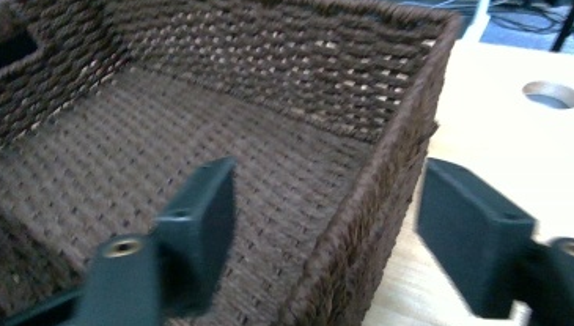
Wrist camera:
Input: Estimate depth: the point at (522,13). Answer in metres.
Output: 1.698 meters
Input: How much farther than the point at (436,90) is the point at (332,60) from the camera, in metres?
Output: 0.078 meters
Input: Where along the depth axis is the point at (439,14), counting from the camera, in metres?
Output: 0.203 meters
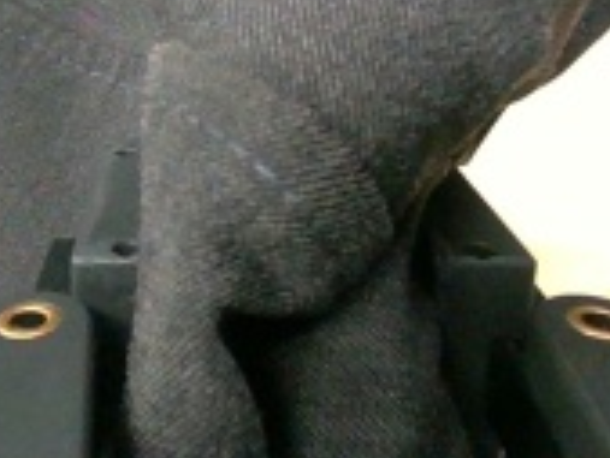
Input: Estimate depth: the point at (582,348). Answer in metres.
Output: 0.072 meters
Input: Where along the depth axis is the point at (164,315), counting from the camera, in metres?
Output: 0.069 meters
